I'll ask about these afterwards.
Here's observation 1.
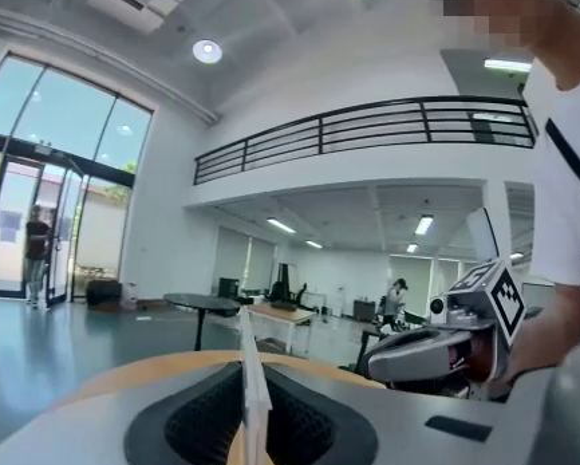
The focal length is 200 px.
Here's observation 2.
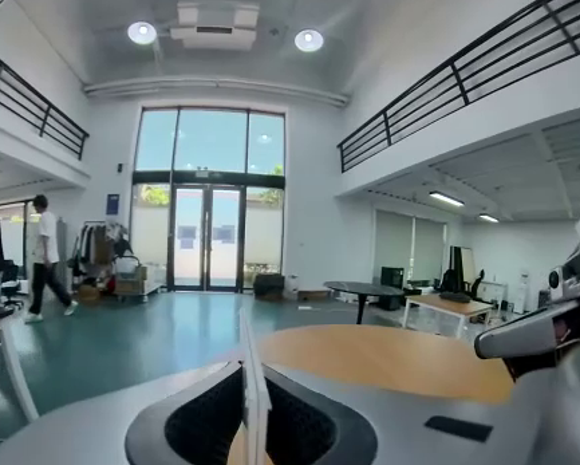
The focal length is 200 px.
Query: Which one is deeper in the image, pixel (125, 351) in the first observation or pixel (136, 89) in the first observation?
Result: Pixel (136, 89) in the first observation sits farther back.
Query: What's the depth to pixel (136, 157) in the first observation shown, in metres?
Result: Somewhere near 3.02 metres.
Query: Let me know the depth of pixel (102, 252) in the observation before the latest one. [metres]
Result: About 2.46 metres.
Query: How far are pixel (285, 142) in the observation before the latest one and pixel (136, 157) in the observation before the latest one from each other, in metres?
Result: Close to 2.67 metres.
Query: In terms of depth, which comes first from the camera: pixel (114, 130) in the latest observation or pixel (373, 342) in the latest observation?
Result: Pixel (373, 342) in the latest observation is closer to the camera.
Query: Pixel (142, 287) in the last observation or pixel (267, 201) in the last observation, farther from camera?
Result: Pixel (267, 201) in the last observation.
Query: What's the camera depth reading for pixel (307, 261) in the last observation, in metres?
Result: It's roughly 3.97 metres from the lens.
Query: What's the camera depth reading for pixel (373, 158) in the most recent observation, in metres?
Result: Close to 3.30 metres.
